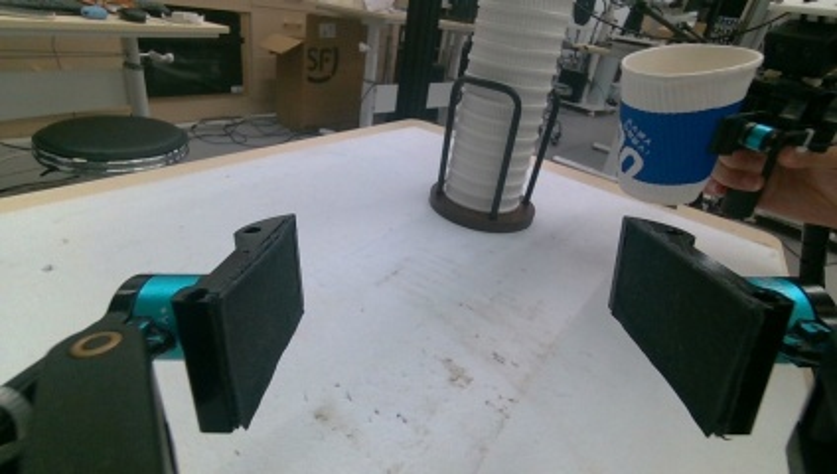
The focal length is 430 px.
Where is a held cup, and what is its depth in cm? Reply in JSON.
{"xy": [682, 123], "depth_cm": 26.4}
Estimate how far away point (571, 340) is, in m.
0.279
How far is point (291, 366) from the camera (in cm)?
22.8
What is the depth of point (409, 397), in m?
0.221
